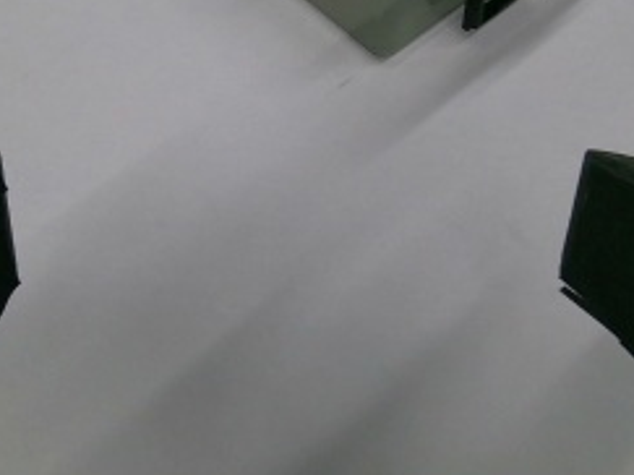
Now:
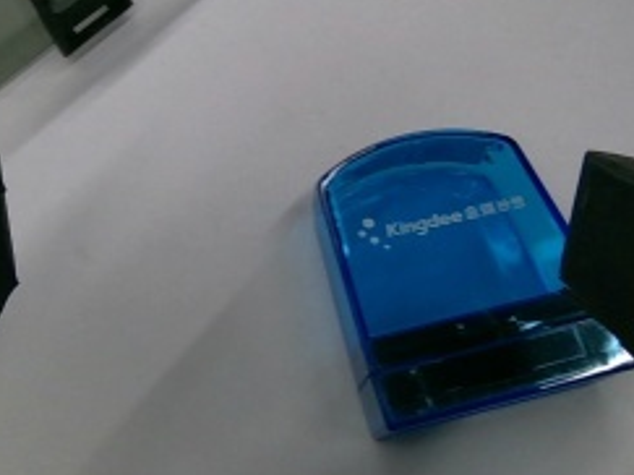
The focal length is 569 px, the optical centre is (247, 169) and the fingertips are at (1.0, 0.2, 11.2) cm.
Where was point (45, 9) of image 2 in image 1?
out of view
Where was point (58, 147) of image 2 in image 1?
[468, 123]
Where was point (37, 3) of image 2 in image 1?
out of view
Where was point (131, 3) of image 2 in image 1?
out of view
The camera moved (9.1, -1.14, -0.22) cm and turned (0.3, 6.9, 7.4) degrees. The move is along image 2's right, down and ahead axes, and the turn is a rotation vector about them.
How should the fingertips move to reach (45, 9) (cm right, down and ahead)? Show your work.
Same point in image 1: out of view, so can't triangulate
Depth by eye: about 15.2 cm
Right of the camera = (x - centre x) * depth / focal length = (45 - 247) * 15.2 / 569 = -5.4 cm
Down from the camera = (y - centre y) * depth / focal length = (9 - 169) * 15.2 / 569 = -4.3 cm
From the fingertips = (right, down, depth) - fingertips = (-5.4, -4.3, 15.2) - (1.0, 0.2, 11.2) = (-6.4, -4.5, 4.0) cm
Would the fingertips close on that exact spot? no
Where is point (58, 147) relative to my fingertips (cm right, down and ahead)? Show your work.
Same point in image 1: (468, 123)
Lens distortion: small
With the camera's turn undone = (468, 123) rotated by (-0.3, -6.9, -7.4) degrees = (385, 105)
Disparity in x = 385 - 58 = 327 px
Pixels from centre = 385 - 247 = 138 px
Depth = (focal length * move right - pixels from centre * move ahead) / disparity = (569 * 9.1 - 138 * (-0.22)) / 327 = (5177.9 - (-30.36)) / 327 = 5208.26 / 327 = 15.9 cm
Right of the camera = (x - centre x) * depth / focal length = (58 - 247) * 15.9 / 569 = -5.3 cm
Down from the camera = (y - centre y) * depth / focal length = (147 - 169) * 15.9 / 569 = -0.6 cm
From the fingertips = (right, down, depth) - fingertips = (-5.3, -0.6, 15.9) - (1.0, 0.2, 11.2) = (-6.3, -0.8, 4.7) cm
Would the fingertips close on that exact spot? no
